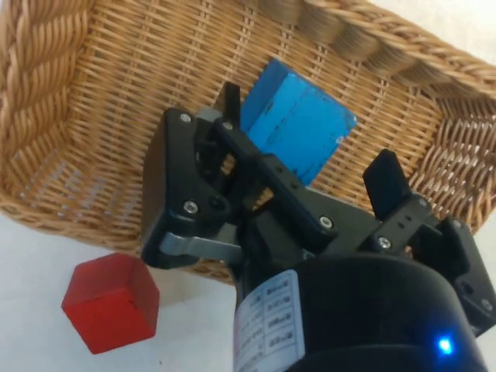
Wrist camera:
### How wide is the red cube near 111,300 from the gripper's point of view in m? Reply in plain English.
Side to side, the width of the red cube near 111,300 is about 0.070 metres.

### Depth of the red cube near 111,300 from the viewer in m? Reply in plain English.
From the viewpoint of this photo, the red cube near 111,300 is 0.326 metres away.

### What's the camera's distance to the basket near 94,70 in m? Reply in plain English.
In camera coordinates, the basket near 94,70 has a depth of 0.291 metres.

